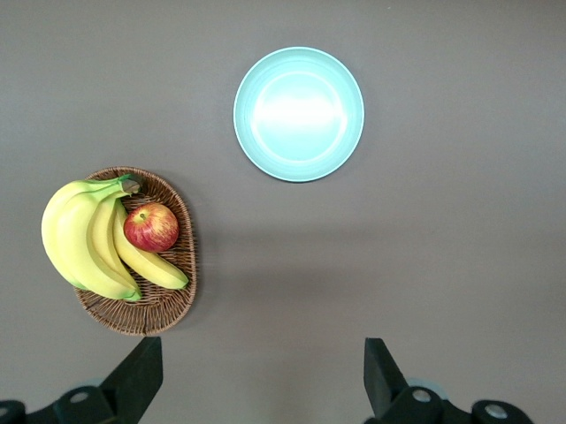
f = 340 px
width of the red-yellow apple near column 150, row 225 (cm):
7.7
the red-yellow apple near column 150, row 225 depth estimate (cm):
49.6
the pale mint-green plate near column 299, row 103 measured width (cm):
19.7
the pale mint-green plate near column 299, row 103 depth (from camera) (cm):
52.9
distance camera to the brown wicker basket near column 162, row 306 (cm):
57.7
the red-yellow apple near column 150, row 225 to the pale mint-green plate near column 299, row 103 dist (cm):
28.9
